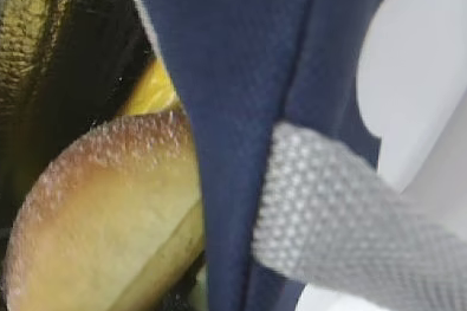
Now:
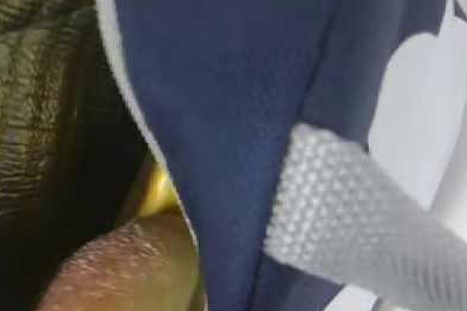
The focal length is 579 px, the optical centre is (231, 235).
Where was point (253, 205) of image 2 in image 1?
moved
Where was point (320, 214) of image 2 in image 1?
moved
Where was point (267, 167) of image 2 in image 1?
moved
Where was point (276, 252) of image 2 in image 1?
moved
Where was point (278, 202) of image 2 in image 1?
moved
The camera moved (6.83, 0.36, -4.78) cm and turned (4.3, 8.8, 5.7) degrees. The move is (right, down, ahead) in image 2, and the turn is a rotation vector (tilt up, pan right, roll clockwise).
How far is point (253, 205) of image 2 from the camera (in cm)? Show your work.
Same point in image 1: it moved, so can't triangulate
Depth by eye ≈ 9.1 cm
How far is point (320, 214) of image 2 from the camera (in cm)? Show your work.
Same point in image 1: it moved, so can't triangulate
Depth by eye ≈ 9.2 cm
